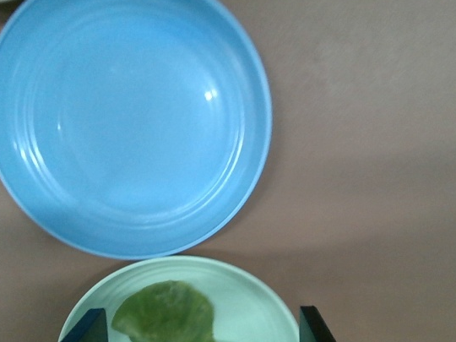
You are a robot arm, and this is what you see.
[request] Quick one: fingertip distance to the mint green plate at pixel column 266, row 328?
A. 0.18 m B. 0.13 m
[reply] B.
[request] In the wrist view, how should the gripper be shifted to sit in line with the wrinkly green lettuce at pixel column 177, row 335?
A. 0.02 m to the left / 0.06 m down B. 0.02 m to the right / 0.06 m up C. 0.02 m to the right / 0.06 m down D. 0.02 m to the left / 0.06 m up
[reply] A.
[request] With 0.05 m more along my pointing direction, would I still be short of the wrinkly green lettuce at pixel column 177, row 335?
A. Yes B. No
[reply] A.
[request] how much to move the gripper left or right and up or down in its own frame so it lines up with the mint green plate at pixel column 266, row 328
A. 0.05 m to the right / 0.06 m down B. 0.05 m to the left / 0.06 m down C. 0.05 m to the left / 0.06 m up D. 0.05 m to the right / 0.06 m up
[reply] A.
